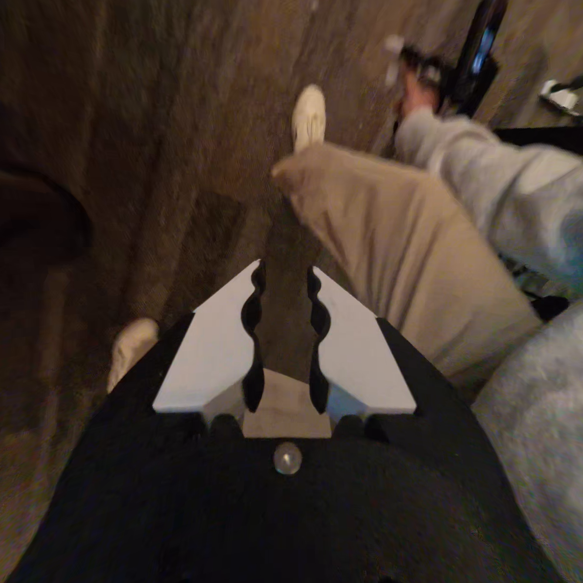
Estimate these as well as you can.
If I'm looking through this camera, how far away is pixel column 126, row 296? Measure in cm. ~76.7 centimeters.
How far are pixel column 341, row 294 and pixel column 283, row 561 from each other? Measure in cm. ~8.3 centimeters.
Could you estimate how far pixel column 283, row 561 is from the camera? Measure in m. ~0.038 meters.
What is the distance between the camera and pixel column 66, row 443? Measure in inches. ~37.4 inches.
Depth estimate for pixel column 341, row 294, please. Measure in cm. ~10.7 centimeters.
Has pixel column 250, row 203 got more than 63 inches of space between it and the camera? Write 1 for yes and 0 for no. 0
